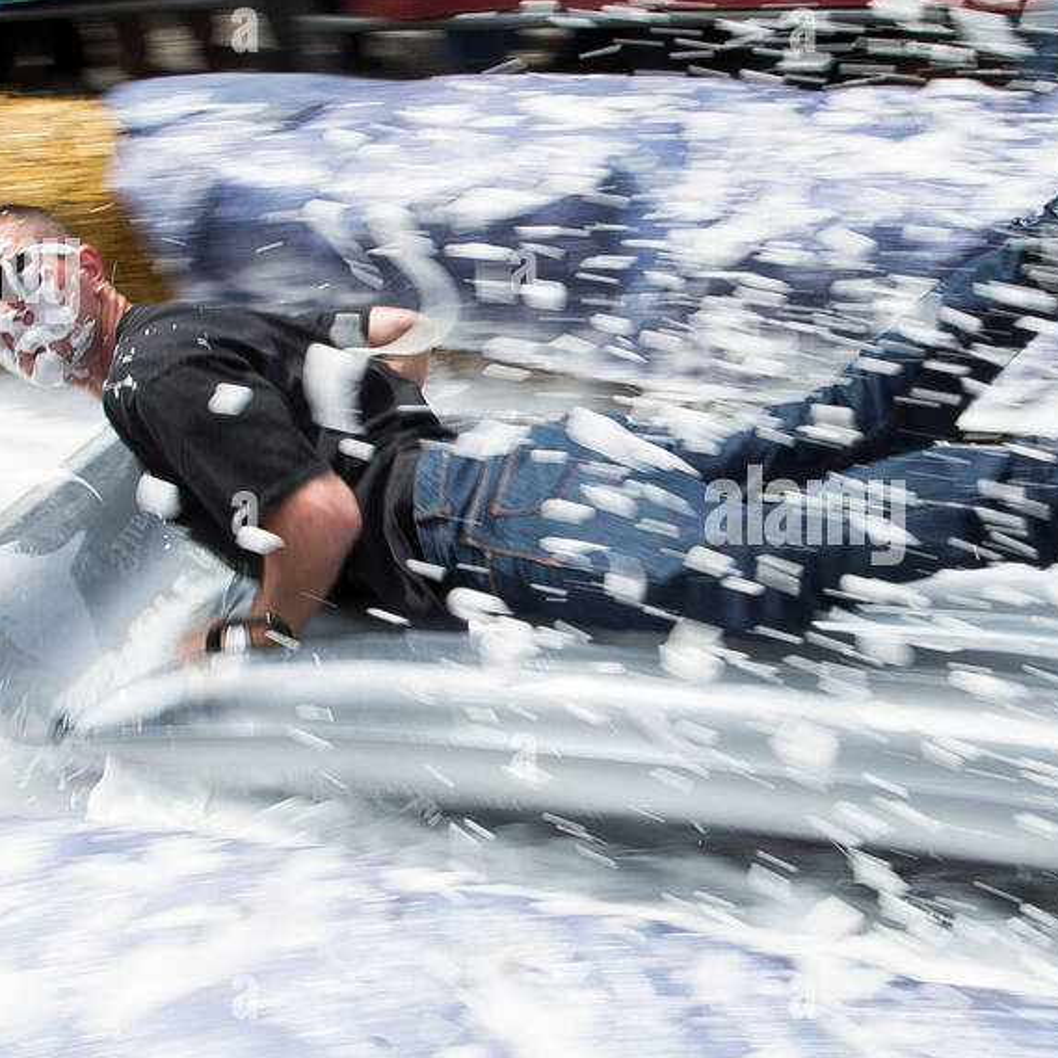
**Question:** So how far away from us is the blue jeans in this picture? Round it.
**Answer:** 2.2 m

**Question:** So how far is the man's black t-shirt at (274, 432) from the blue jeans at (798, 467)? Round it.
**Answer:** 0.6 m

